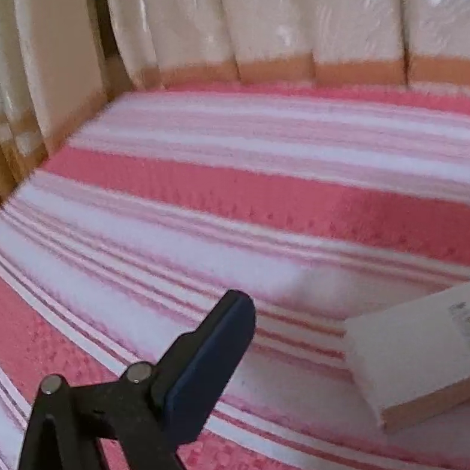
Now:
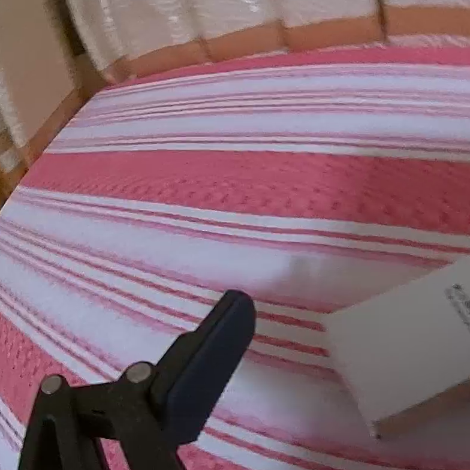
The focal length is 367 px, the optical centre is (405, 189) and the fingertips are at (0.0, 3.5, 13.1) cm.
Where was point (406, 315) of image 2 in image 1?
[418, 323]
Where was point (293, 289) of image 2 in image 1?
[311, 298]
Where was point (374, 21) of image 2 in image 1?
[398, 66]
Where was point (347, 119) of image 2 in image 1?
[367, 154]
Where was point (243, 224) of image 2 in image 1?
[267, 237]
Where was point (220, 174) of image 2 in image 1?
[246, 189]
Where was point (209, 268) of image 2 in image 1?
[232, 272]
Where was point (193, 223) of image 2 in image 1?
[218, 231]
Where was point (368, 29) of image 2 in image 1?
[392, 72]
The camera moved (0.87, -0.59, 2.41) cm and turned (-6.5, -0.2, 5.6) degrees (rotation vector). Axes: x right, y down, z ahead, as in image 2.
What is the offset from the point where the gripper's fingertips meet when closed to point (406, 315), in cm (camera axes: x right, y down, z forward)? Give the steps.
Match in image 1: (418, 323)
Lens distortion: small
Corrected for the turn = (418, 323) rotated by (6.5, 0.2, -5.6) degrees = (429, 276)
Parallax in y = 276 - 315 = -39 px
Pixels from centre = 276 - 189 = 87 px
Depth = (focal length * move down - pixels from centre * move ahead) / parallax = (367 * (-0.59) - 87 * 2.41) / (-39) = (-216.53 - 209.67) / (-39) = -426.2 / (-39) = 10.9 cm
Right of the camera ≈ 0.1 cm
Down from the camera ≈ 3.9 cm
From the fingertips = (right, down, depth) - fingertips = (0.1, 3.9, 10.9) - (0.0, 3.5, 13.1) = (0.1, 0.4, -2.2) cm
Between the fingers? yes
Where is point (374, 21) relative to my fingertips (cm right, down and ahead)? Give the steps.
Match in image 1: (398, 66)
Lens distortion: too large to triangulate
Estimated depth ≈ 30.5 cm
Right of the camera ≈ -2.8 cm
Down from the camera ≈ -15.0 cm
From the fingertips = (right, down, depth) - fingertips = (-2.8, -15.0, 30.5) - (0.0, 3.5, 13.1) = (-2.8, -18.5, 17.4) cm
Between the fingers? no
